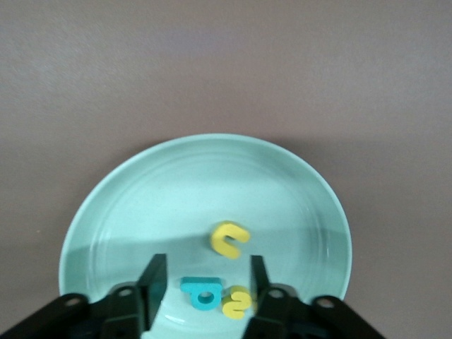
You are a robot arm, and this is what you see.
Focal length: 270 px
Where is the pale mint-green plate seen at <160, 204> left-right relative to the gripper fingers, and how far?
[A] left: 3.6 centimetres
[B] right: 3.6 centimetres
A
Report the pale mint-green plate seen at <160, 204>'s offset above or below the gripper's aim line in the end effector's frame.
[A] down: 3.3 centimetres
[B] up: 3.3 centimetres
B
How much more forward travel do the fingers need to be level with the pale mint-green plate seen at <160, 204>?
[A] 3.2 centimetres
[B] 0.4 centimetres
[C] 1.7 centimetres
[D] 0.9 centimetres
A
